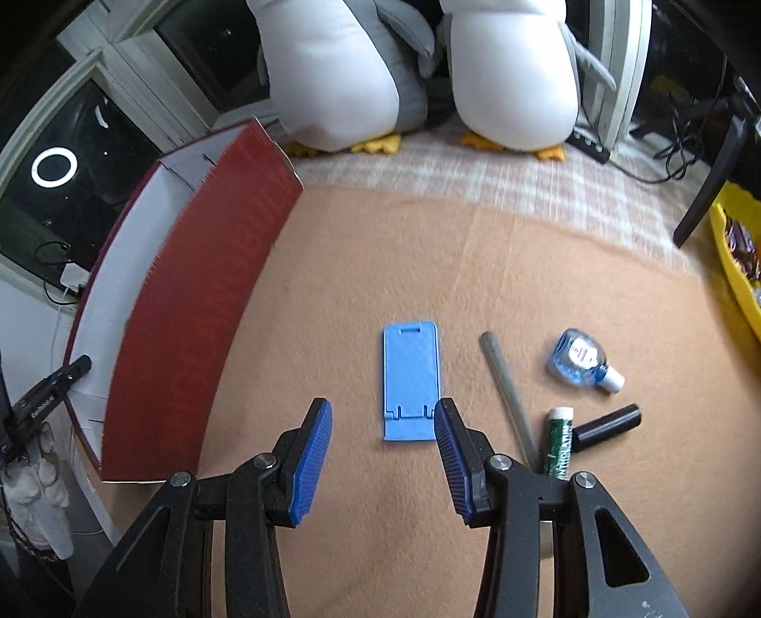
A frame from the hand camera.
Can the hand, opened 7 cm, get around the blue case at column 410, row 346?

Yep.

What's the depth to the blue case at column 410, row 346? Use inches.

Approx. 7.5 in.

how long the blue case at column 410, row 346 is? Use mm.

Approx. 76 mm.

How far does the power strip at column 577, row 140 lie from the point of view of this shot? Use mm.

Approx. 210 mm.

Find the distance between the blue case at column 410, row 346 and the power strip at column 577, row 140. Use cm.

Approx. 28.2 cm.

